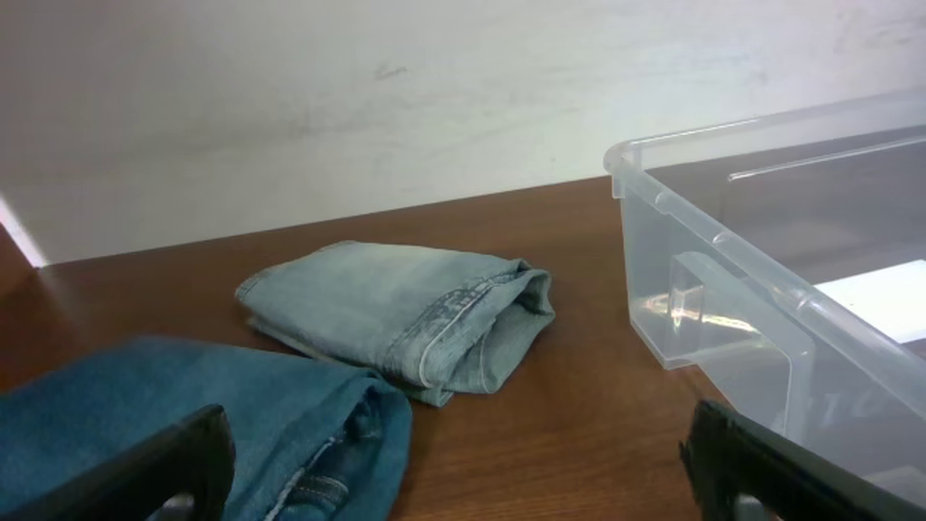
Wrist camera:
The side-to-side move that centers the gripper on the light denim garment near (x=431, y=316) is 2.2 cm to the left.
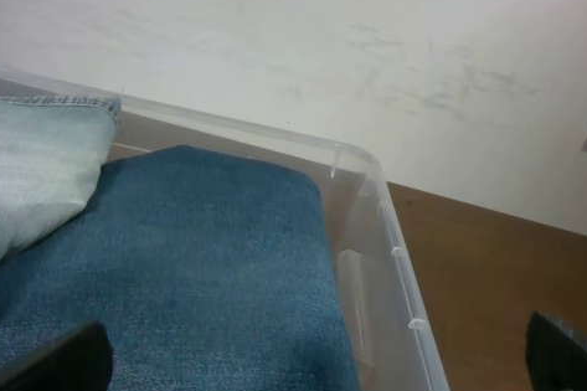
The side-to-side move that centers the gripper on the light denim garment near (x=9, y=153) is 17.9 cm to the left.
